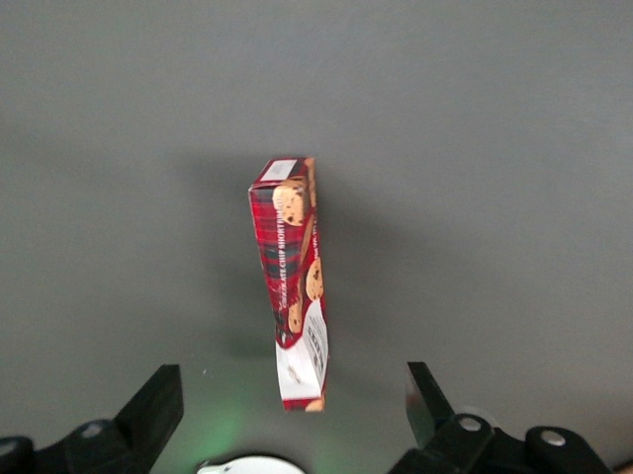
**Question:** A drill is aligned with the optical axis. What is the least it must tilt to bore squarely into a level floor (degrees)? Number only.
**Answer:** 25

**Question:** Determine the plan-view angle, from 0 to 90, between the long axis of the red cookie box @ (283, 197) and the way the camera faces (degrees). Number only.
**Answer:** 6

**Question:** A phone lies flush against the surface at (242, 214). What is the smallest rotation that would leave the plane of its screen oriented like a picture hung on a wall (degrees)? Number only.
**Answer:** 90

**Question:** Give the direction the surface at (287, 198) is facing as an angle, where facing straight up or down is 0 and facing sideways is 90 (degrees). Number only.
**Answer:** 12

